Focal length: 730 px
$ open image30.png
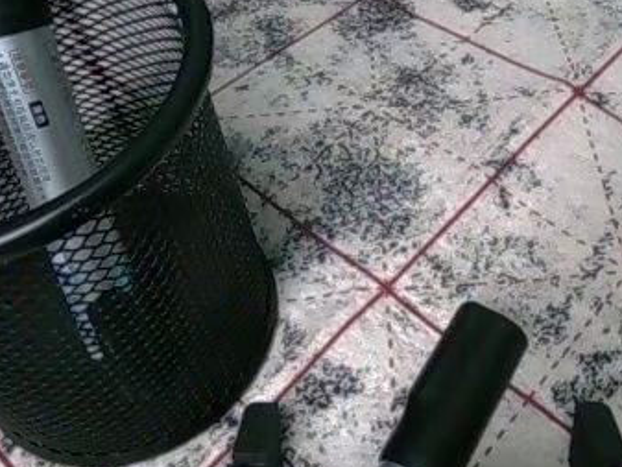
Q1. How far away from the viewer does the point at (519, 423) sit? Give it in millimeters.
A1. 182

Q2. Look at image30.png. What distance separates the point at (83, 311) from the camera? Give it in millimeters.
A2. 140

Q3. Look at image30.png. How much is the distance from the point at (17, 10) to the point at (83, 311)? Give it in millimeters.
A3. 63

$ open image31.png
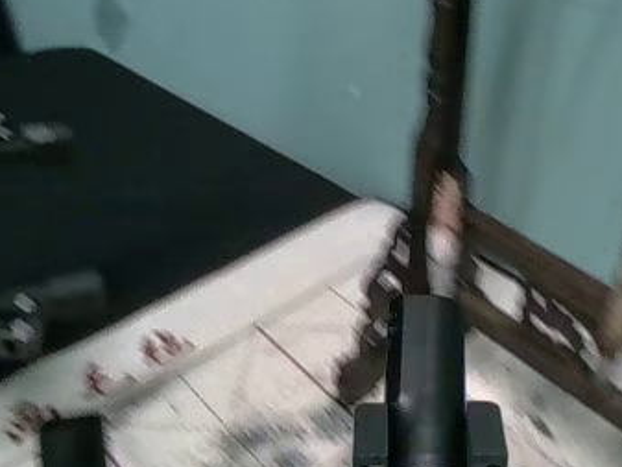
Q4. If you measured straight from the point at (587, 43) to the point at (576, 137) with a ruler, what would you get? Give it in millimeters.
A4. 69

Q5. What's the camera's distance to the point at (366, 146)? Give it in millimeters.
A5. 699

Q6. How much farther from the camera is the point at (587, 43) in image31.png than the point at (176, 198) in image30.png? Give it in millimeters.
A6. 326

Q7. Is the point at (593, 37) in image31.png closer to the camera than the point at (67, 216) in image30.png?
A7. no

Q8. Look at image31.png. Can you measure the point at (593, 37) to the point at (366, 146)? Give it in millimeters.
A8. 277

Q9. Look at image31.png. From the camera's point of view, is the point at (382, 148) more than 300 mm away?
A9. yes

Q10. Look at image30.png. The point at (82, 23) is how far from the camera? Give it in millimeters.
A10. 177

